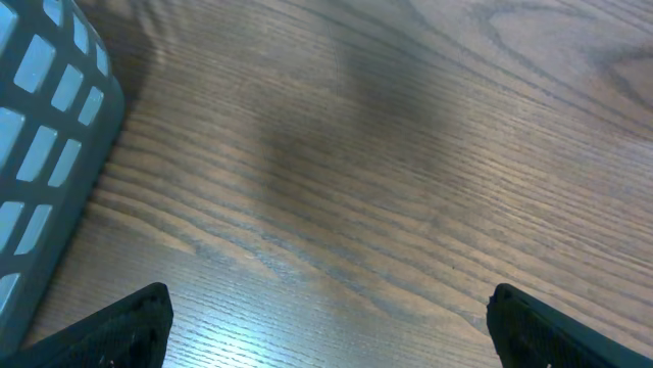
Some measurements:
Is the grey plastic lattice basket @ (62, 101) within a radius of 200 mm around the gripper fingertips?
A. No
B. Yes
B
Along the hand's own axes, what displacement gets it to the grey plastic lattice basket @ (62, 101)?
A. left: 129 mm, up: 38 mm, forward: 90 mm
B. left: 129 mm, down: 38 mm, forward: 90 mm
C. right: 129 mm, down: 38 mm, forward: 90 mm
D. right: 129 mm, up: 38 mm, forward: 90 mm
A
